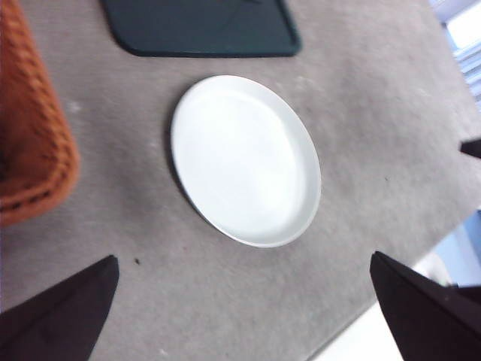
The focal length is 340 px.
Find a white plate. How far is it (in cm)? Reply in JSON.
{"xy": [243, 158], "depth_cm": 37.0}
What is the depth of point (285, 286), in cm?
35.6
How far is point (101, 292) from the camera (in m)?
0.11
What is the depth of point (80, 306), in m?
0.10
